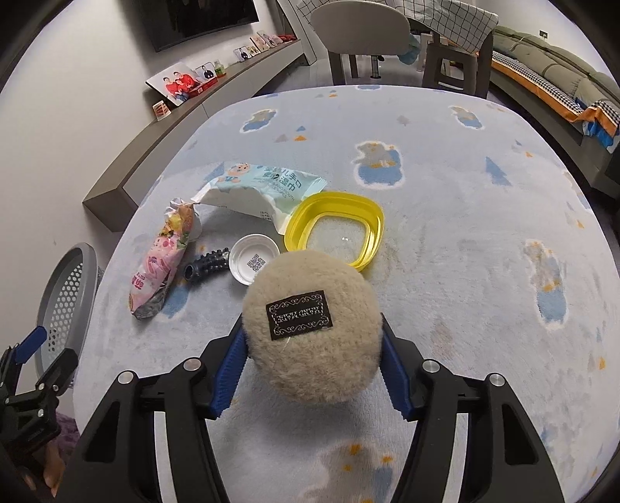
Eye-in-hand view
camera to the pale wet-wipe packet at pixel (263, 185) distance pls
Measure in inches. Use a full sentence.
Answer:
In this image, the depth of the pale wet-wipe packet at pixel (263, 185) is roughly 7.3 in.
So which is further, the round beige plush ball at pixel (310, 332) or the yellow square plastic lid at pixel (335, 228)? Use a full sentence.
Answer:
Ranking the round beige plush ball at pixel (310, 332) and the yellow square plastic lid at pixel (335, 228) by depth, the farther comes out as the yellow square plastic lid.
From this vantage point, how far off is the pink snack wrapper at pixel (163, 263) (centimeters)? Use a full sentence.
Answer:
The pink snack wrapper at pixel (163, 263) is at a depth of 17.9 cm.
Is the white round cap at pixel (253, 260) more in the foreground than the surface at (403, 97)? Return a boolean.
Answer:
true
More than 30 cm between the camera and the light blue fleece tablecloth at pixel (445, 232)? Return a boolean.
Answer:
false
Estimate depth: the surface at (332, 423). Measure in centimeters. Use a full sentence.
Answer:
The surface at (332, 423) appears at a camera distance of 12.5 cm.
